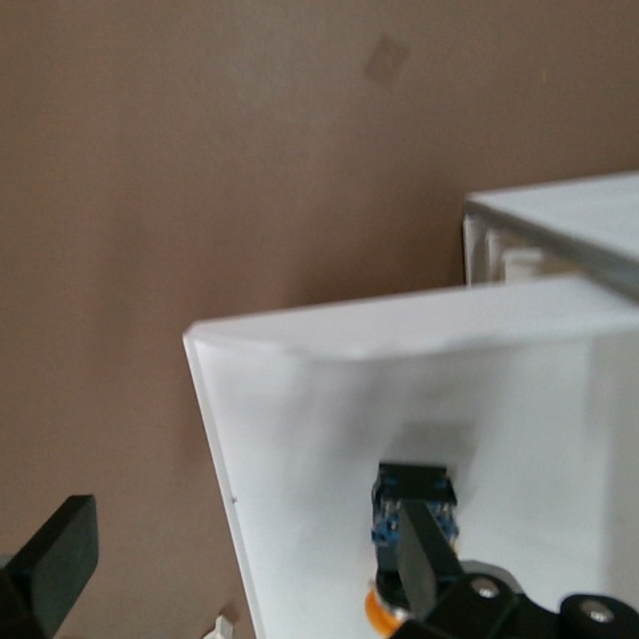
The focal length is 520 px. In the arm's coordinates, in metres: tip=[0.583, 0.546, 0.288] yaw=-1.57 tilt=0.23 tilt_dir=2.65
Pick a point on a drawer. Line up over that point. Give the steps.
Drawer: at (296, 439)
Spot straight below the gripper: (278, 399)
Error right in the image ≈ 0.008 m
Error up in the image ≈ -0.022 m
Image right, in the arm's axes = (cos(yaw), sin(yaw)) = (cos(-1.57), sin(-1.57)) = (0.001, -1.000)
Image up, in the arm's axes = (-sin(yaw), cos(yaw)) = (1.000, 0.001)
Move = error right × image right + error up × image up = 0.008 × (0.001, -1.000) + (-0.022) × (1.000, 0.001) = (-0.022, -0.008) m
New position = tip + move = (0.583, 0.546) + (-0.022, -0.008) = (0.561, 0.538) m
Length of the move = √((-0.022)² + (-0.008)²) = 0.023 m
Lined up before the move (within 0.02 m)? 0.023 ≥ 0.02, so no
